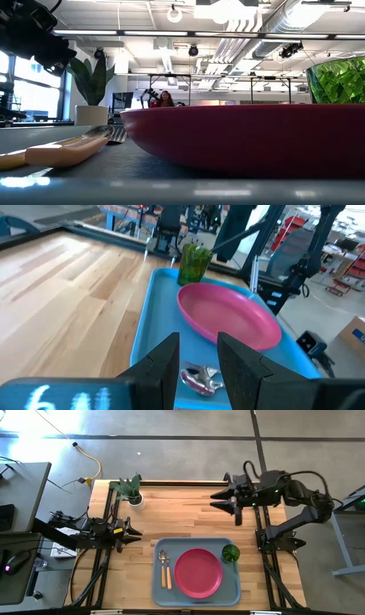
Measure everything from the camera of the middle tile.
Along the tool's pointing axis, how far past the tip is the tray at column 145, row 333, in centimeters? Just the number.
19.4

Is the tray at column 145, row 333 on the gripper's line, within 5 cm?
No.

